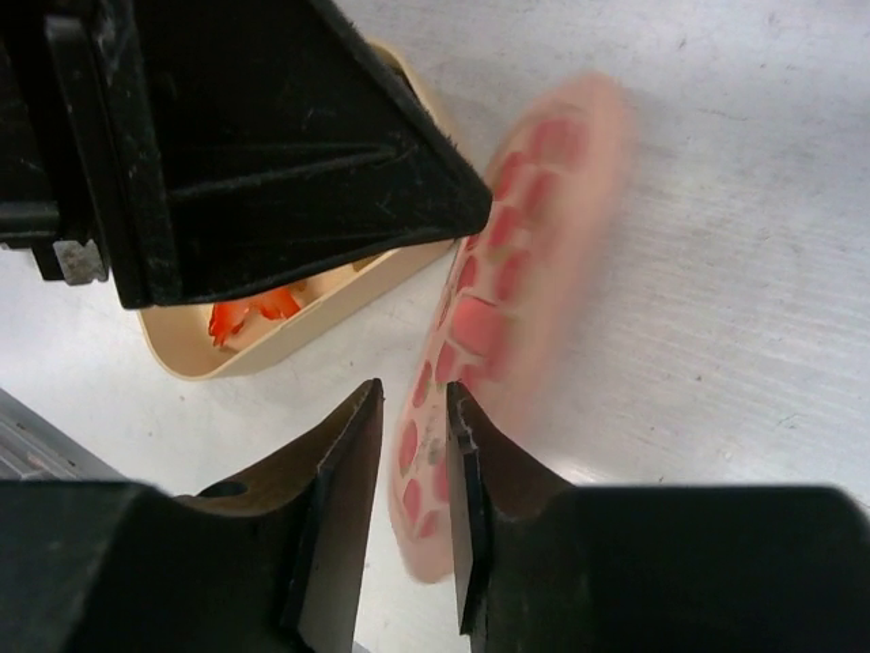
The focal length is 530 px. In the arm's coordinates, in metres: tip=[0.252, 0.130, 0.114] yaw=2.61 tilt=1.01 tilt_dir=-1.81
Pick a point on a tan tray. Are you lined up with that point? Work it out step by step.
Tan tray: pixel (331, 295)
Spot straight below the gripper: (508, 384)
Error right in the picture ~ -0.068 m
Error up in the picture ~ 0.038 m
Picture right, in the arm's axes = (cos(yaw), sin(yaw)) = (cos(2.61), sin(2.61)) = (-0.862, 0.507)
Picture up, in the arm's axes = (-sin(yaw), cos(yaw)) = (-0.507, -0.862)
Move = error right * picture right + error up * picture up = -0.068 * (-0.862, 0.507) + 0.038 * (-0.507, -0.862) = (0.039, -0.067) m
Goal = tip + move = (0.252, 0.130) + (0.039, -0.067) = (0.291, 0.063) m
Length of the move = sqrt(0.039**2 + (-0.067)**2) = 0.078 m
Lined up (within 0.02 m)? 0.078 >= 0.02, so no
